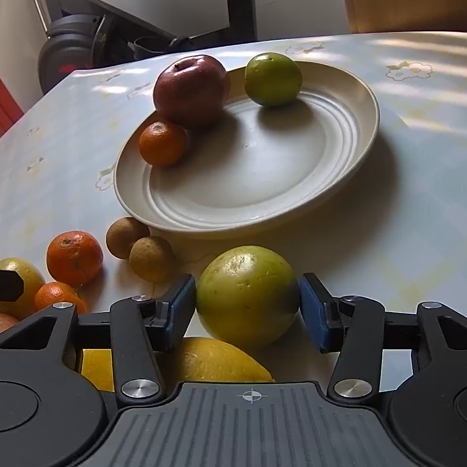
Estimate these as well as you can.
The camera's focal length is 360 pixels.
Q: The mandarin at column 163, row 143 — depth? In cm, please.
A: It's roughly 26.6 centimeters from the lens.
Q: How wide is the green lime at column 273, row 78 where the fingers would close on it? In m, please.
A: I'd say 0.047 meters.
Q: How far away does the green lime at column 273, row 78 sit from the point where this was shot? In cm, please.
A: Around 27.6 centimeters.
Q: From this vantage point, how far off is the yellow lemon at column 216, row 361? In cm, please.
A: Roughly 10.4 centimeters from the viewpoint.
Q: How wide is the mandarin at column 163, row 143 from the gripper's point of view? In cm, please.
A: Just about 4.0 centimeters.
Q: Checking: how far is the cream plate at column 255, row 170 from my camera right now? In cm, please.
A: Roughly 25.1 centimeters.
